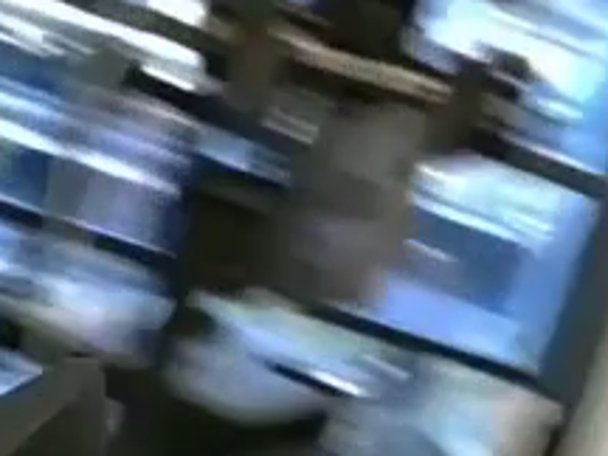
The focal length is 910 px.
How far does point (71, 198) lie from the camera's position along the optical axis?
3103mm

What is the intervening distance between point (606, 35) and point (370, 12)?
3558 mm

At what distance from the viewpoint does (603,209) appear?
139.75 inches

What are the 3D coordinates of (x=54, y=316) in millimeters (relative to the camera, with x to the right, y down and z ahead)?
(-325, 116, 1183)

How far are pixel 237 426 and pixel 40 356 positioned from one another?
274 mm

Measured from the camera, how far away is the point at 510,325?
379.5 centimetres

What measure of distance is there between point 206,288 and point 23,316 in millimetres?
539

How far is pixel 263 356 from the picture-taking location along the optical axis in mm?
1433

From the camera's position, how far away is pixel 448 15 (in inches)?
18.29

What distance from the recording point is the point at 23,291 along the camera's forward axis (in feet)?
4.084

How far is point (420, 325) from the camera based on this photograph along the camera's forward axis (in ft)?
12.377

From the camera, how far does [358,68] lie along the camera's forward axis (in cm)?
46.1

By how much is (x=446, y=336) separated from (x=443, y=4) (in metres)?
3.403

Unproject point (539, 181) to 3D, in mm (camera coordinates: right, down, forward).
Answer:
(967, -191, 3776)

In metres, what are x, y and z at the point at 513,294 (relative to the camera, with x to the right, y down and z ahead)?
(0.867, 0.276, 3.791)

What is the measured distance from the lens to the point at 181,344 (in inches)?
29.39
